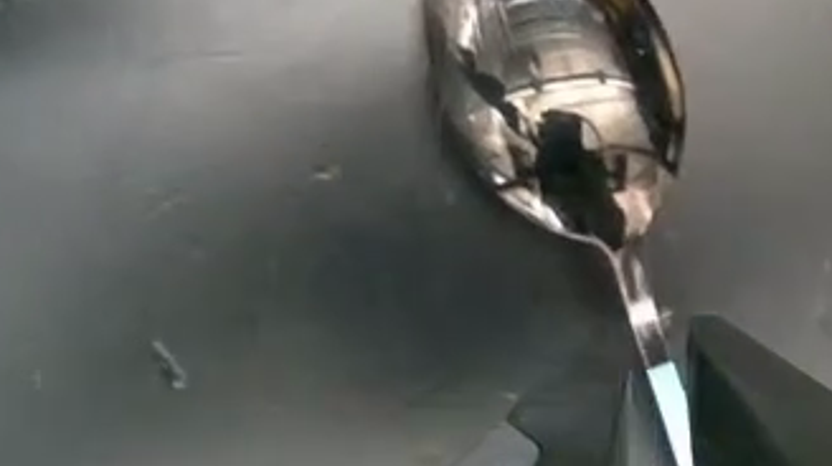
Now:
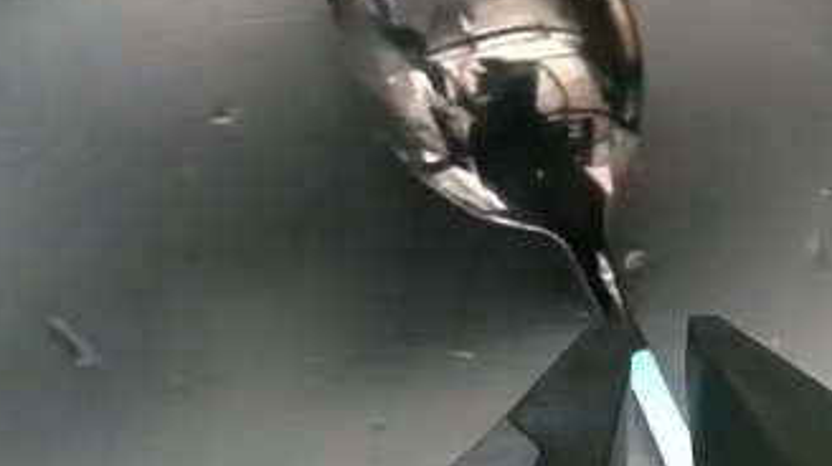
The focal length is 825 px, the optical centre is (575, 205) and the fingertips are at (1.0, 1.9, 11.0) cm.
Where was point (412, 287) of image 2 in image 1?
[468, 331]
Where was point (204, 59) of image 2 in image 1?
[312, 122]
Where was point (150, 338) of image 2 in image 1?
[237, 365]
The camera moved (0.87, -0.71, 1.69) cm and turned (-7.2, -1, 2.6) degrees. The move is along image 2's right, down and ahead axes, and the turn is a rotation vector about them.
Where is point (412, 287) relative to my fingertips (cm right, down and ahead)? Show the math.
In image 1: (468, 331)
Lens distortion: small
Without the rotation = (468, 331) rotated by (7.2, 1, -2.6) degrees = (487, 231)
Parallax in x = 487 − 412 = 75 px
Pixels from centre = 487 − 575 = -88 px
Depth = (focal length × move right − pixels from centre × move ahead) ÷ parallax = (825 × 0.87 − (-88) × 1.69) ÷ 75 = (717.75 − (-148.72)) ÷ 75 = 866.47 ÷ 75 = 11.6 cm
Right of the camera = (x − centre x) × depth ÷ focal length = (412 − 575) × 11.6 ÷ 825 = -2.3 cm
Down from the camera = (y − centre y) × depth ÷ focal length = (287 − 205) × 11.6 ÷ 825 = 1.2 cm
From the fingertips = (right, down, depth) − fingertips = (-2.3, 1.2, 11.6) − (1.0, 1.9, 11.0) = (-3.3, -0.7, 0.6) cm
Between the fingers? maybe
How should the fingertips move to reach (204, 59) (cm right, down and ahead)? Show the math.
In image 1: (312, 122)
Lens distortion: small
Without the rotation = (312, 122) rotated by (7.2, 1, -2.6) degrees = (317, 28)
Parallax in x = 317 − 204 = 113 px
Pixels from centre = 317 − 575 = -258 px
Depth = (focal length × move right − pixels from centre × move ahead) ÷ parallax = (825 × 0.87 − (-258) × 1.69) ÷ 113 = (717.75 − (-436.02)) ÷ 113 = 1153.77 ÷ 113 = 10.2 cm
Right of the camera = (x − centre x) × depth ÷ focal length = (204 − 575) × 10.2 ÷ 825 = -4.6 cm
Down from the camera = (y − centre y) × depth ÷ focal length = (59 − 205) × 10.2 ÷ 825 = -1.8 cm
From the fingertips = (right, down, depth) − fingertips = (-4.6, -1.8, 10.2) − (1.0, 1.9, 11.0) = (-5.6, -3.7, -0.8) cm
Between the fingers? no
